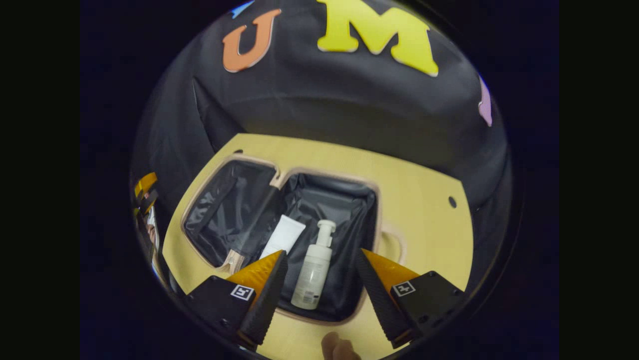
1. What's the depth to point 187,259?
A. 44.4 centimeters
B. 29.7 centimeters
B
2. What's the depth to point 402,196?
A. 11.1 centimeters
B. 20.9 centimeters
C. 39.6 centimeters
C
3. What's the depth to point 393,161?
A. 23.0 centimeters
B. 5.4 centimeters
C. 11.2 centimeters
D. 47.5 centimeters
D
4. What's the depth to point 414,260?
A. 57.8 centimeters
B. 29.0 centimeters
B
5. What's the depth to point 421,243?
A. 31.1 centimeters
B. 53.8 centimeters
A
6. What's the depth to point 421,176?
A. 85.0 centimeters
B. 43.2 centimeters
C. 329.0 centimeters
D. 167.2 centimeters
B
